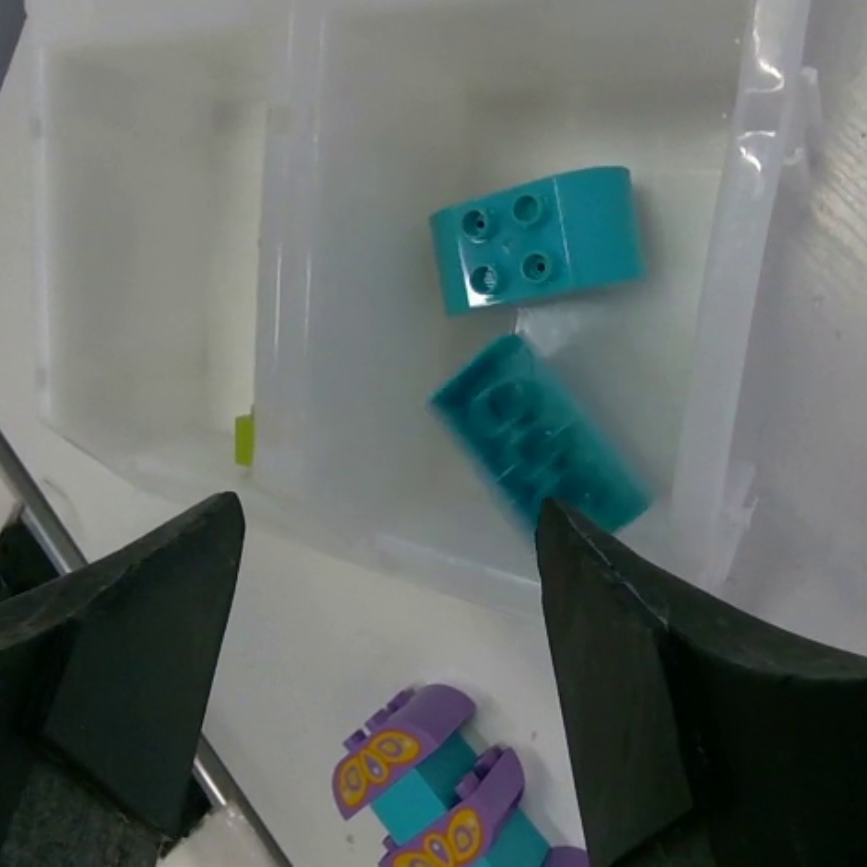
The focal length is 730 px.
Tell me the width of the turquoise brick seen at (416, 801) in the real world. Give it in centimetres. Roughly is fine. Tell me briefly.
About 2 cm across.
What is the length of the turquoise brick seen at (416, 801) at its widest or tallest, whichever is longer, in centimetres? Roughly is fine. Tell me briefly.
Estimated 4 cm.
